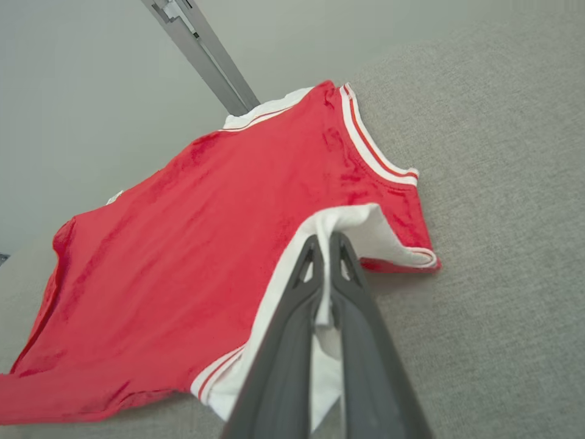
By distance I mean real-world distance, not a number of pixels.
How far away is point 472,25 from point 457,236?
0.885ft

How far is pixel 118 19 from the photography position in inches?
22.09

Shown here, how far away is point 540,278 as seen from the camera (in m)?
0.15

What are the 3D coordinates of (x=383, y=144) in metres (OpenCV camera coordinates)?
(0.079, -0.065, 0.255)

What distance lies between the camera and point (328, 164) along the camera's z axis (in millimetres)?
264

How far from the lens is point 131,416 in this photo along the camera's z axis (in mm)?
221

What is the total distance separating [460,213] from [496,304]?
0.06 meters

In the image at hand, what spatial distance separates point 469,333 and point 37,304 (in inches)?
17.99

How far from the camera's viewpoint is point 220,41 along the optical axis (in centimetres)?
60.3

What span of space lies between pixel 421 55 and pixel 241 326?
32.4 cm

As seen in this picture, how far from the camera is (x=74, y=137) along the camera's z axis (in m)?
0.74

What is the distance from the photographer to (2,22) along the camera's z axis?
0.55 metres

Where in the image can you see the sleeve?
[352, 223]

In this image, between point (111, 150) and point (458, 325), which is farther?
point (111, 150)

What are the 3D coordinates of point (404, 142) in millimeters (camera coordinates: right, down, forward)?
(93, -64, 245)

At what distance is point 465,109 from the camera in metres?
0.24

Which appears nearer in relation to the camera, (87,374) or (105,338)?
(87,374)

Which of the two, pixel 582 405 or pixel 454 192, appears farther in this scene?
pixel 454 192
